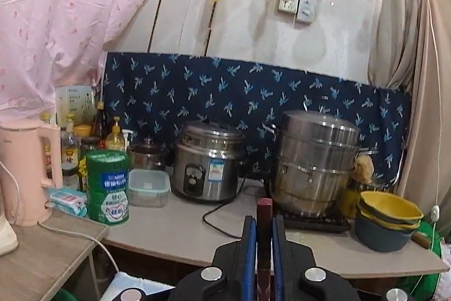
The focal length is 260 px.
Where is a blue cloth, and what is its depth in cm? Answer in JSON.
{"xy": [154, 93], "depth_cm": 107.4}
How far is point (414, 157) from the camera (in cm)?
106.3
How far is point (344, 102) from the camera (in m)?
1.125
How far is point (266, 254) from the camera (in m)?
0.113
